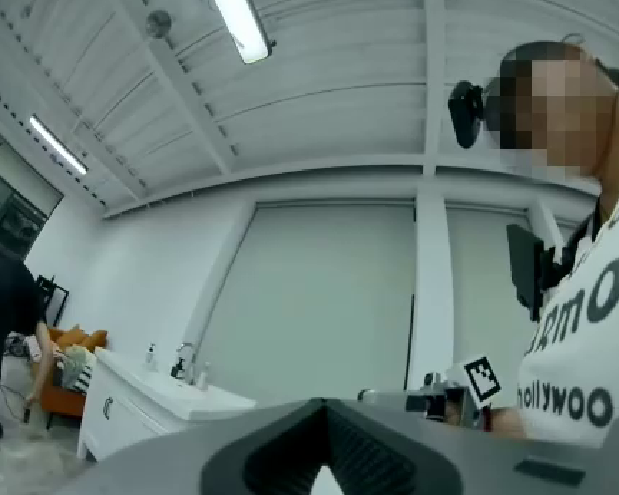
point <380, 360> z distance from camera: 1.14 m
foreground pick, point <257, 342> vs point <336, 248>: Point <257, 342>
estimated depth of point <376, 382>: 1.07 m
camera-to-point <516, 214> distance: 1.47 m
deeper of point <443, 210> and point <378, 383>: Point <443, 210>
straight-line distance point <380, 360> to point <443, 210>: 1.19 m
